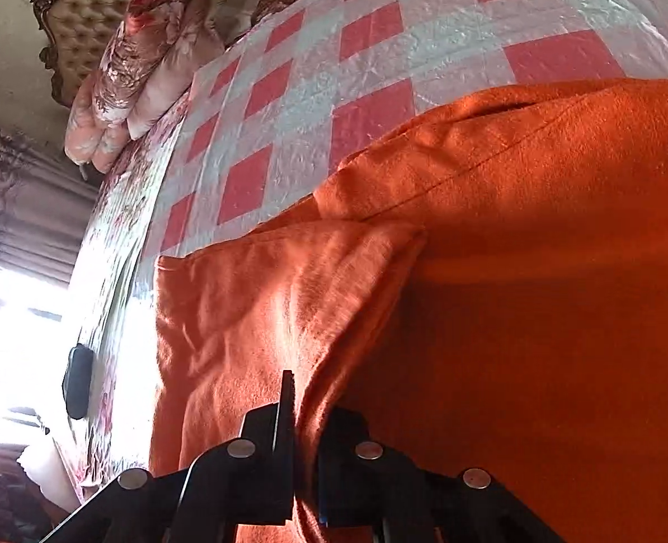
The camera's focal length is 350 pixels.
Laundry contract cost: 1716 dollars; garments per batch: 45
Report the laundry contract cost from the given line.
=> The laundry contract cost is 1716 dollars.
How much deeper does the surface at (188, 45) sit in the image than the surface at (447, 268)? In centimeters, please.
=> Approximately 75.0cm.
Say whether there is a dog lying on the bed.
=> No, there is no dog in view.
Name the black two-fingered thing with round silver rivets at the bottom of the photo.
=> A gripper
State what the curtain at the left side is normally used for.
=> It is normally used to cover a window and block light or give privacy.
Please report the distance between the lens and the surface at (420, 148). In centimeters, please.
=> Its depth is about 13.1cm.
